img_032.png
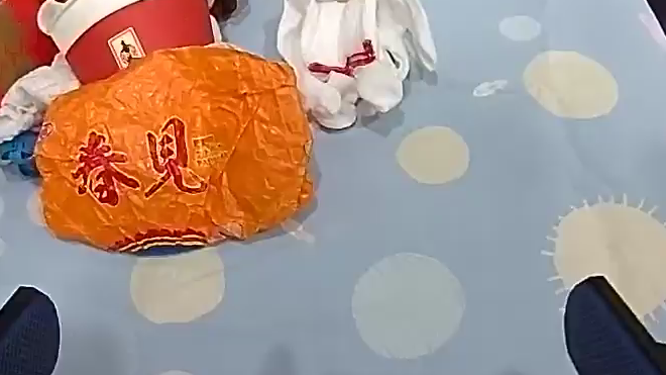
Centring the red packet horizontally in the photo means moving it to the right.
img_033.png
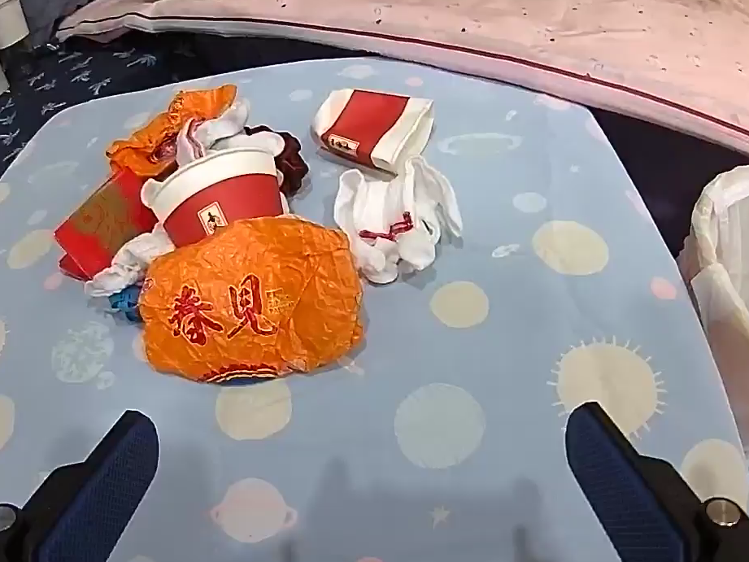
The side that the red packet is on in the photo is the left.
